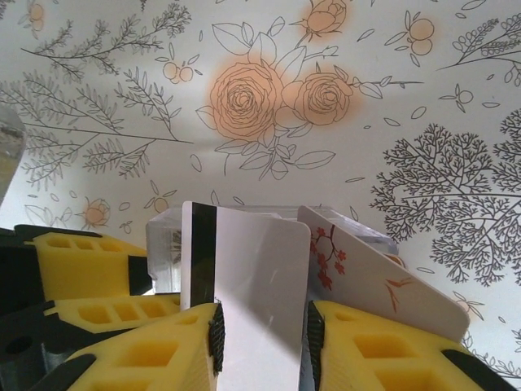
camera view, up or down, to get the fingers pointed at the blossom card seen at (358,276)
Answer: Up.
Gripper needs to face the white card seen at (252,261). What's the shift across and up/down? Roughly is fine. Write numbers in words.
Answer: Left zero centimetres, up one centimetre.
